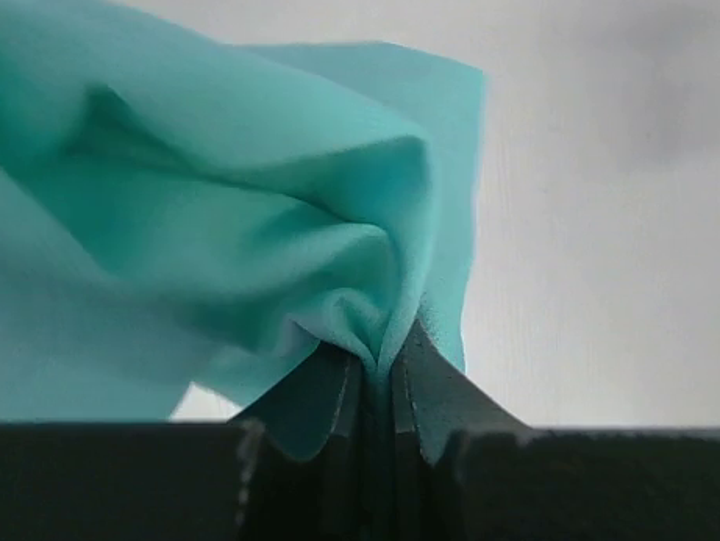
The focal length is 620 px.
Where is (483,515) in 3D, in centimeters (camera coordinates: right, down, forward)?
(0.7, 1.3, 3.4)

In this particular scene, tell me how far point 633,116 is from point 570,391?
0.693 feet

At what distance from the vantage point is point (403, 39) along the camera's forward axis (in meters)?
0.38

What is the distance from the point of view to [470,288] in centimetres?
42.3

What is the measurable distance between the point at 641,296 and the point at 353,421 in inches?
17.51

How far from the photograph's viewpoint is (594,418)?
0.48m

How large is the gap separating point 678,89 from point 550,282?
177mm

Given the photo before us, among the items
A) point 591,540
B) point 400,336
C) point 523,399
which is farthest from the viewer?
point 523,399

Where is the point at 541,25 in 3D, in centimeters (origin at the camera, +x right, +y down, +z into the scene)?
(12.3, -16.6, 40.2)

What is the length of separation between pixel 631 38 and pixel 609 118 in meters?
0.06

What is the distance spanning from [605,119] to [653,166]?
0.189ft

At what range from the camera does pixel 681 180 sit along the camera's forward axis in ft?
1.51

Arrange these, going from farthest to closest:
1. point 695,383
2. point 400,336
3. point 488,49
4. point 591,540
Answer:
point 695,383, point 488,49, point 400,336, point 591,540

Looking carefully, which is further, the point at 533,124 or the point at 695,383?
the point at 695,383

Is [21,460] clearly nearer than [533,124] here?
Yes

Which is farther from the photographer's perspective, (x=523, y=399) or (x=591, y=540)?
(x=523, y=399)

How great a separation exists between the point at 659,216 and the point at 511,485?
487 mm

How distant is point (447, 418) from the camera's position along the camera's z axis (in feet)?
0.26

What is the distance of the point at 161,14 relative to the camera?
335 mm

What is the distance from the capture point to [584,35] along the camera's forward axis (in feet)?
1.36

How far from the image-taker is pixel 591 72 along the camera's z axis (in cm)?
42.0

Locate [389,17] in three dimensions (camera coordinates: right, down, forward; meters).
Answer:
(0.018, -0.156, 0.371)

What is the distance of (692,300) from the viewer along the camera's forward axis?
486 millimetres
